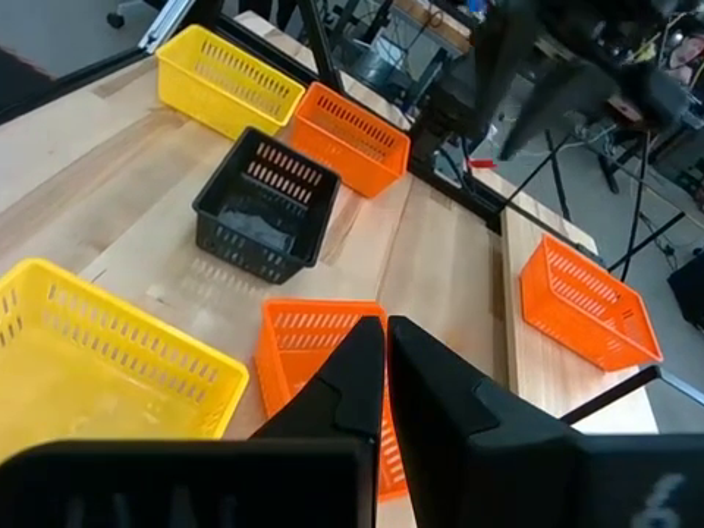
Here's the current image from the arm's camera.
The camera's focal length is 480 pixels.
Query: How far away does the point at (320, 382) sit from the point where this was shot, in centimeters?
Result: About 7.3 centimeters from the camera.
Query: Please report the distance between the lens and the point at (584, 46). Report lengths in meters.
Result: Roughly 0.279 meters.
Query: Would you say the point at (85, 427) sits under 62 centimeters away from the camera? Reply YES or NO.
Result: YES.
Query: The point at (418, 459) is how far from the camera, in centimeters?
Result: It's roughly 8.0 centimeters from the lens.
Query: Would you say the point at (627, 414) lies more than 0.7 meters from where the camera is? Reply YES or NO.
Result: NO.
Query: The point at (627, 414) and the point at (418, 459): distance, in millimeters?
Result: My estimate is 537 millimeters.
